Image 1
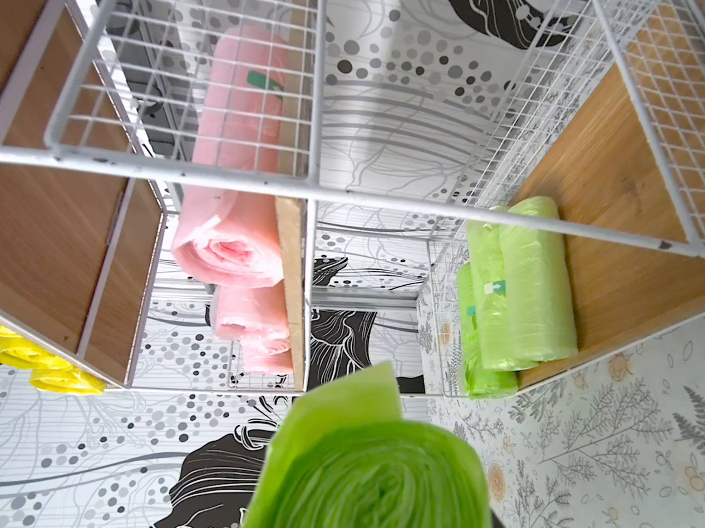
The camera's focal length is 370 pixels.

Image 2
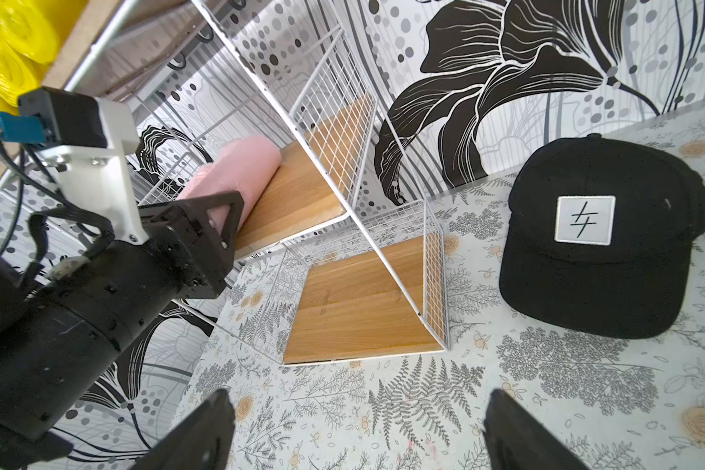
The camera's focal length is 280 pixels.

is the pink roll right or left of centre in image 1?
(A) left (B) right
A
